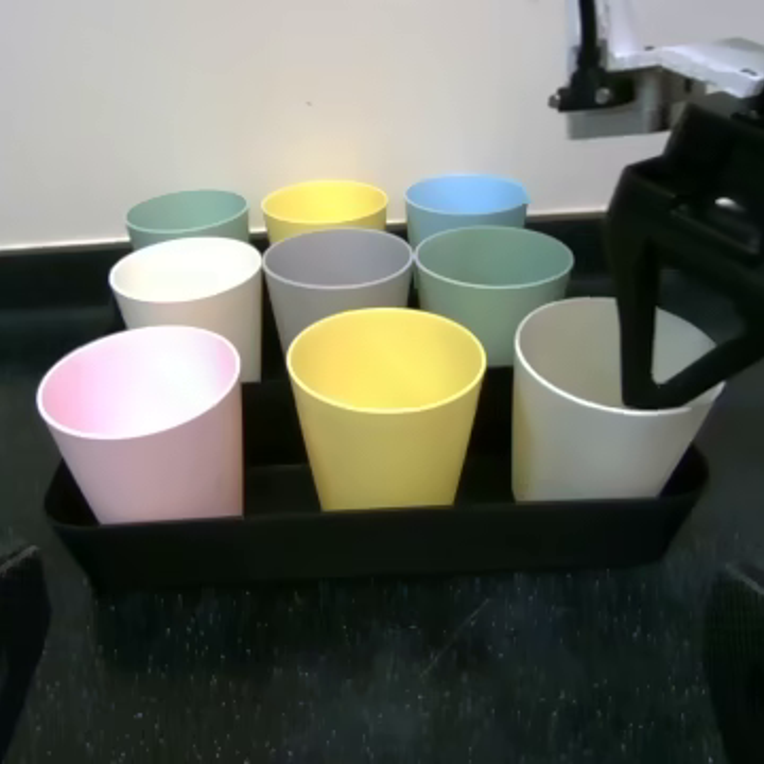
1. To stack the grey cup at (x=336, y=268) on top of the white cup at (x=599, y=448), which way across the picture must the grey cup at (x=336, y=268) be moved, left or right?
Right.
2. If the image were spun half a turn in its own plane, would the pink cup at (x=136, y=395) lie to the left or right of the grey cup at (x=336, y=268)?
Right.
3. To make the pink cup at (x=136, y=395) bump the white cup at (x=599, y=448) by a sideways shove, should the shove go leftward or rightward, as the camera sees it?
Rightward.
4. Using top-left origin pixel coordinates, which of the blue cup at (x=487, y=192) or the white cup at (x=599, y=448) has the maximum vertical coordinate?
The white cup.
